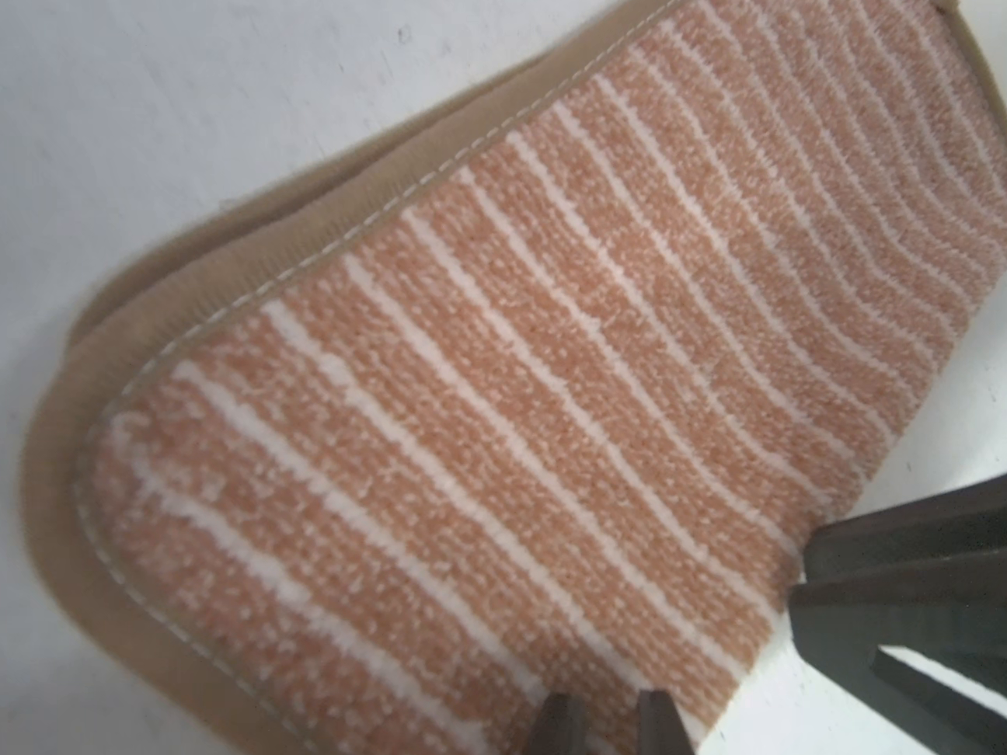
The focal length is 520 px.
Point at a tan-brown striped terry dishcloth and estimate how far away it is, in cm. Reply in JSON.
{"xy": [454, 434], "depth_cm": 9.5}
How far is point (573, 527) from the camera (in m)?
0.102
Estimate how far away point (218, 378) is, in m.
0.082
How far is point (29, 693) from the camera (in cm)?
7.4
